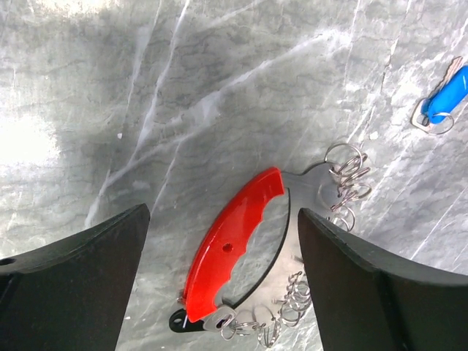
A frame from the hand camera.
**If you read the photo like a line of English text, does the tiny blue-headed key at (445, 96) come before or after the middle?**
After

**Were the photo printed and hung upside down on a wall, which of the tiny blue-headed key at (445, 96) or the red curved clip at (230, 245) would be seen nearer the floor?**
The tiny blue-headed key

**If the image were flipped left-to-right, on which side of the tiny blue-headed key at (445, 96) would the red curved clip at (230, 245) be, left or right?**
Right

